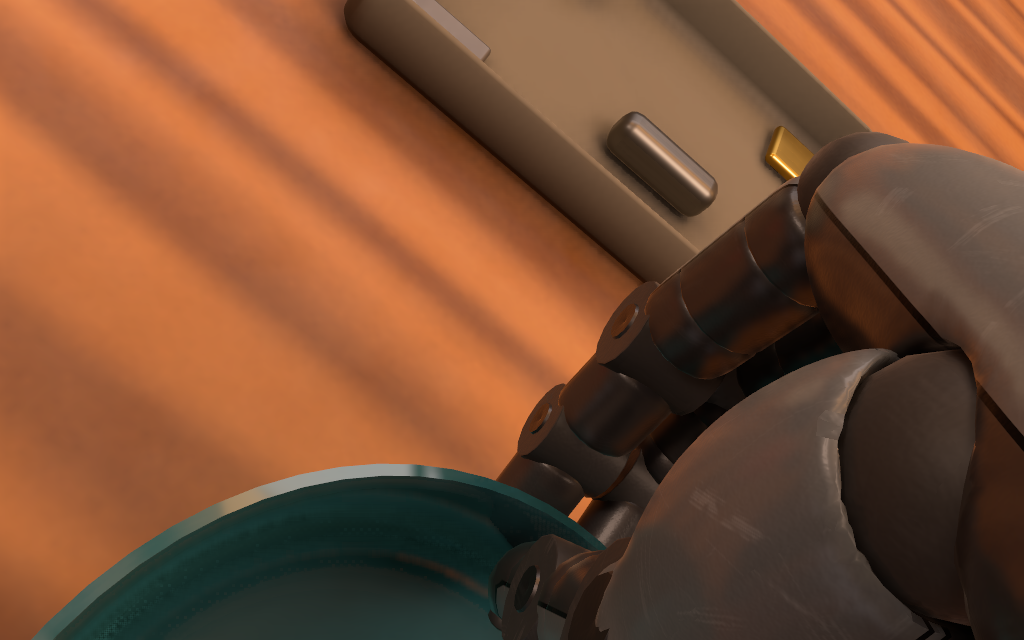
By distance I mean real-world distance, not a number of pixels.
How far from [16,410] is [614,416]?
5.73 inches

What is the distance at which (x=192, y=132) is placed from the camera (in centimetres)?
28.2

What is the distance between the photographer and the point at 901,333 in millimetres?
93

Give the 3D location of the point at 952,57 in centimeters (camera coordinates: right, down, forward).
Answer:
(29.2, -17.4, 63.1)

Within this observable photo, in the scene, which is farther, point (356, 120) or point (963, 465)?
point (356, 120)

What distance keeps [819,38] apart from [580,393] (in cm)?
43.7

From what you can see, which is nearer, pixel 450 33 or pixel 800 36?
pixel 450 33

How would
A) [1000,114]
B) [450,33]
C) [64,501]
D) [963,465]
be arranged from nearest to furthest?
[963,465]
[64,501]
[450,33]
[1000,114]

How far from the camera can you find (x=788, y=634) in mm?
89

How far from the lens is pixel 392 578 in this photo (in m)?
0.19

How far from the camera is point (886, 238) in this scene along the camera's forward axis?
102 mm

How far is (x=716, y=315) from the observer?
147 mm

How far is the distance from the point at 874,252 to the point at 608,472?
81 mm

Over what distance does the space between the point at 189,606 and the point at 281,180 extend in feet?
0.51

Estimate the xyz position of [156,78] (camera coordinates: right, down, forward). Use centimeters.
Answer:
(-10.6, -7.2, 28.3)

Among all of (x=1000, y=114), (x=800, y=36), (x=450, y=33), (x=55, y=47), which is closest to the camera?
(x=55, y=47)

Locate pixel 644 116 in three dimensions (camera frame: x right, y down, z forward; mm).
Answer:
(52, -80, 373)

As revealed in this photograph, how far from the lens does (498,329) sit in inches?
12.34

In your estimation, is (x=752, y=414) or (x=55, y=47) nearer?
(x=752, y=414)

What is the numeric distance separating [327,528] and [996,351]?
12.5 centimetres

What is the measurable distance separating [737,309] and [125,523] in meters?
0.16

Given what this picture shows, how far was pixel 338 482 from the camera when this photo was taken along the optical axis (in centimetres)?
15.0

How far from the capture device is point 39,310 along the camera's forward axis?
0.771ft
